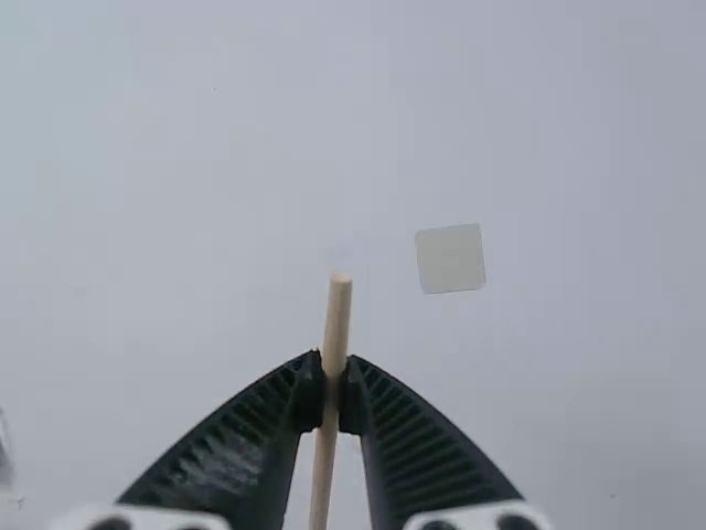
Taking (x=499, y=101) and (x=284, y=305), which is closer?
(x=499, y=101)

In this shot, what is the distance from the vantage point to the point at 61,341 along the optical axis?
1.660ft

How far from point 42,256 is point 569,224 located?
1.627ft

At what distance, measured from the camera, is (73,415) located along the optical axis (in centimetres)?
52.0

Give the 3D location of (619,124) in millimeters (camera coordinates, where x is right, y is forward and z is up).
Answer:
(204, 399, 113)

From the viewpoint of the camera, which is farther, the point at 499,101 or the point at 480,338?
the point at 480,338

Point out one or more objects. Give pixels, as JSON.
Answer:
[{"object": "pale wooden chopstick", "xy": [337, 319]}]

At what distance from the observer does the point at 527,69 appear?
40.6 centimetres

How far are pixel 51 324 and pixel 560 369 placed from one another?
0.495 metres

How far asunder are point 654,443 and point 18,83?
65.9 cm

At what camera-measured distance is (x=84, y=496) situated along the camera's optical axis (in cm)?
53.5

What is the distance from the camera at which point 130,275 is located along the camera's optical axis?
1.589ft

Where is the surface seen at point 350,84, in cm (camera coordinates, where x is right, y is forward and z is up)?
(-1.2, 44.0, 15.9)

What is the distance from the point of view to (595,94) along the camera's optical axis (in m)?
0.399

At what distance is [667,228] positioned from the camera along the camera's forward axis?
15.97 inches

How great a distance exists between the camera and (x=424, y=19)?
41.7 centimetres

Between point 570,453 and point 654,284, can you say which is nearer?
point 654,284

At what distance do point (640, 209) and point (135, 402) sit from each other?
1.650ft
